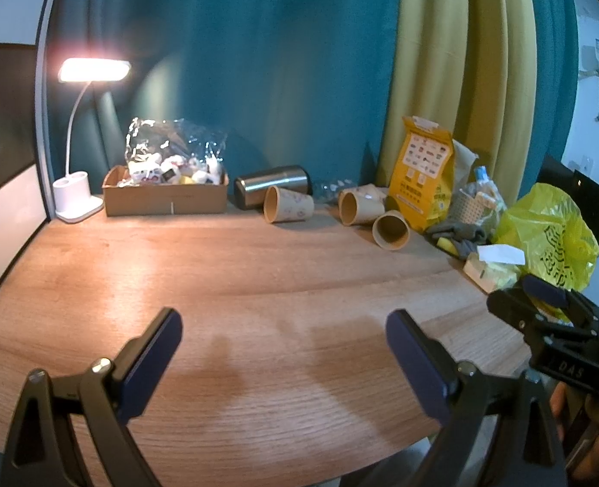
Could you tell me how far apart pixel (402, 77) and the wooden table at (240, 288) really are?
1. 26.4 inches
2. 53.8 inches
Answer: 1
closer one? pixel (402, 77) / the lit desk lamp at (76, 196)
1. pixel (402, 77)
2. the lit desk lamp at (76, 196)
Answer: 2
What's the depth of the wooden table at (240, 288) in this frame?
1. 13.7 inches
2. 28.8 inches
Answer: 1
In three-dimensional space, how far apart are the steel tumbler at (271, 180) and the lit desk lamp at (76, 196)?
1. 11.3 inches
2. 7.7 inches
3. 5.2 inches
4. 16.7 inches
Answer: 4
